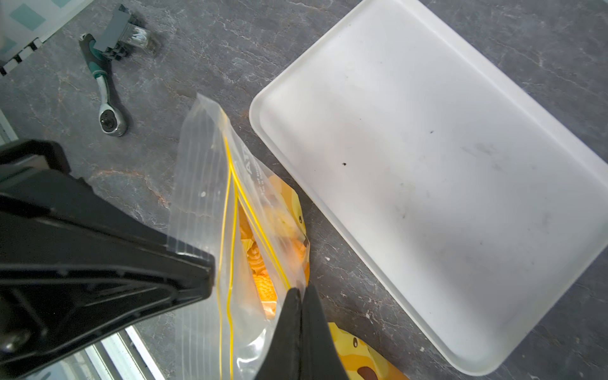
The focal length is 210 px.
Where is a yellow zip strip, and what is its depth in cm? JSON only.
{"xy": [283, 279], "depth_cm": 11.1}
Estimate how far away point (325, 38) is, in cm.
28.9
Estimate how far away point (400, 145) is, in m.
0.266
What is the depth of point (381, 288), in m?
0.245
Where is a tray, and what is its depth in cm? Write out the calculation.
Pixel: (454, 184)
Edges: (354, 250), (528, 96)
Size in pixels = √((528 - 354)² + (250 - 96)²) = 232 px
True size ≈ 27.6 cm
Distance from the camera = focal length × true size / size in pixels = 210 × 27.6 / 232 = 25.0 cm
